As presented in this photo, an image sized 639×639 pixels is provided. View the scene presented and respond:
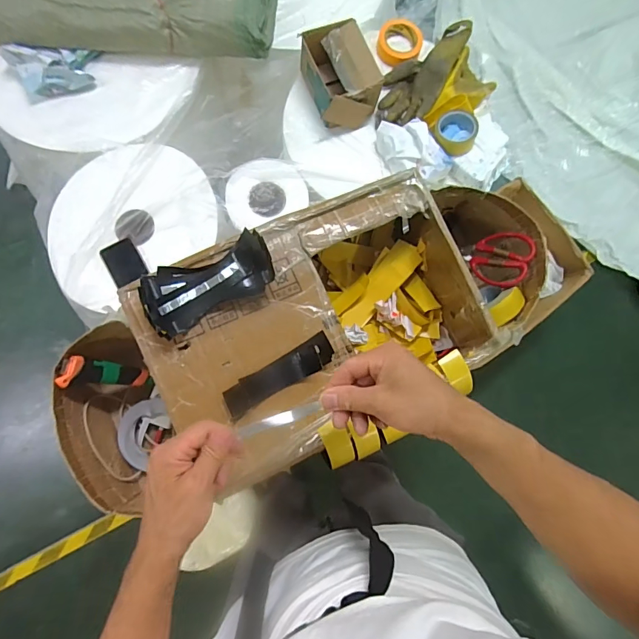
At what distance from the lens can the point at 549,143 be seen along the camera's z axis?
1558mm

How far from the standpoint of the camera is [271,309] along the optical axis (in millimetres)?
576

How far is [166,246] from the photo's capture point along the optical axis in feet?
2.987

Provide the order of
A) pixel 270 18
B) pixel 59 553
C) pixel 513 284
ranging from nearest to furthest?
pixel 513 284, pixel 270 18, pixel 59 553

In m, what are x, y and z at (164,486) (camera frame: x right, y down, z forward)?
(-0.141, 0.152, 0.378)

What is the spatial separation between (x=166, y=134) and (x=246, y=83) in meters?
0.296

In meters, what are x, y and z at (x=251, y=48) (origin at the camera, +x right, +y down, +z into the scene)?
(-0.152, -0.610, 0.935)

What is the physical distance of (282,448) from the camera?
548 millimetres

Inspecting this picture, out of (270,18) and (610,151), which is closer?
(270,18)

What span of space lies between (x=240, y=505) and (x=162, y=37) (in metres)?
1.185

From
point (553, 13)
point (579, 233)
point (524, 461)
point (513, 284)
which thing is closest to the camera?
point (524, 461)

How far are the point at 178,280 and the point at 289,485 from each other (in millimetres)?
914

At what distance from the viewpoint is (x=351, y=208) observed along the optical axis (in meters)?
0.604

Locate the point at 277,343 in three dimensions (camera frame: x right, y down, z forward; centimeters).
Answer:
(-5.8, 3.3, 57.0)

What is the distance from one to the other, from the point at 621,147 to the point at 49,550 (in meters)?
2.395

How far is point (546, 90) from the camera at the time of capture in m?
1.611

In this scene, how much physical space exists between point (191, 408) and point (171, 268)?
0.615 ft

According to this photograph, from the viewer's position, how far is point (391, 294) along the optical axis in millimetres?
705

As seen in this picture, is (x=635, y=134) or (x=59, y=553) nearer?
(x=59, y=553)

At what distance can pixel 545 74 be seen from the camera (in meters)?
1.593

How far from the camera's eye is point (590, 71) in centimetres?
155.2

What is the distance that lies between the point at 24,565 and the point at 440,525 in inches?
52.29

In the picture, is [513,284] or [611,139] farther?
[611,139]
